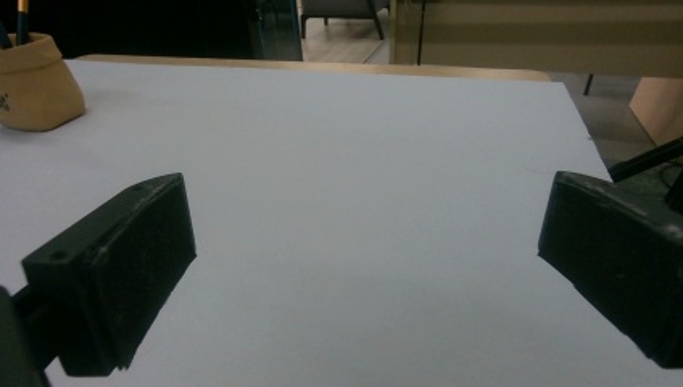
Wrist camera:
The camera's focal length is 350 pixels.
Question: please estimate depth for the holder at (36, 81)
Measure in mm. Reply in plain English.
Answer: Relative to the camera, the holder at (36, 81) sits at a depth of 324 mm.

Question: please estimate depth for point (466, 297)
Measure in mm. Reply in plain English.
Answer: Relative to the camera, point (466, 297) sits at a depth of 162 mm.

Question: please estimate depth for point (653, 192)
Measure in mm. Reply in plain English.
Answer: Relative to the camera, point (653, 192) sits at a depth of 1374 mm.

